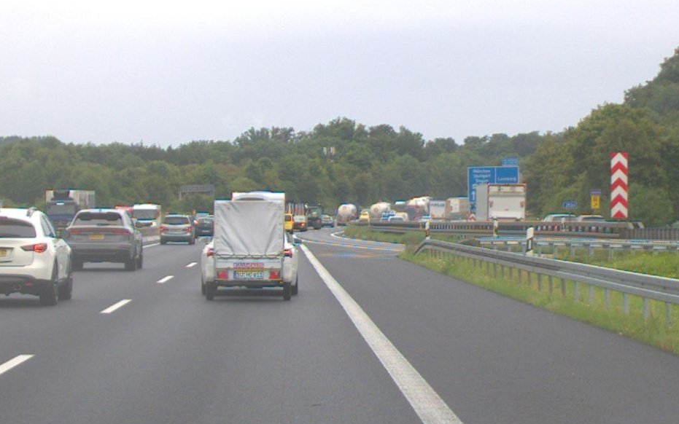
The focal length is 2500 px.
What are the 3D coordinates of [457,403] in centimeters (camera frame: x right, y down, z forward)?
(95, 154, 2019)

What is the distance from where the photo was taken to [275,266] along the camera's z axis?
43728 millimetres

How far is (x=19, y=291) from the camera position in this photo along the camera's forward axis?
41.3 metres

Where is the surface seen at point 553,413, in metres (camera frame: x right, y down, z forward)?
(1.67, 1.57, 19.59)

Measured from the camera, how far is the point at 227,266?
146 ft

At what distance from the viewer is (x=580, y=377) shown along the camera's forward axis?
23812mm

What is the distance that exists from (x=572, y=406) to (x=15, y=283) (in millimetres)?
21636

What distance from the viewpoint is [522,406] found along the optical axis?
1983 cm

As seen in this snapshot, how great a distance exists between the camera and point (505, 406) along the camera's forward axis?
1985 cm

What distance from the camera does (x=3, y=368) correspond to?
2415 cm

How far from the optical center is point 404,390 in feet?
70.7

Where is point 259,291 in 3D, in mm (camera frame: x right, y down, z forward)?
(-1426, 1394, 44296)

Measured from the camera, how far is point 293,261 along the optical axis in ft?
143
